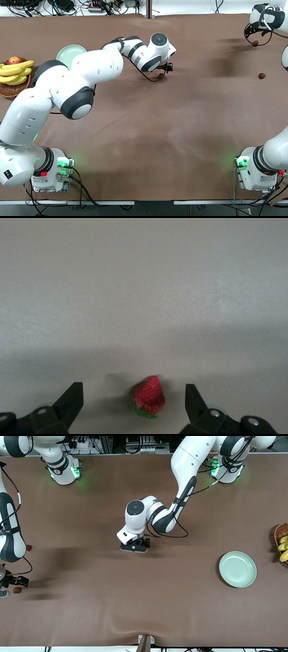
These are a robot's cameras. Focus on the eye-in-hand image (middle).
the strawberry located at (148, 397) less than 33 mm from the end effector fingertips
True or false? true
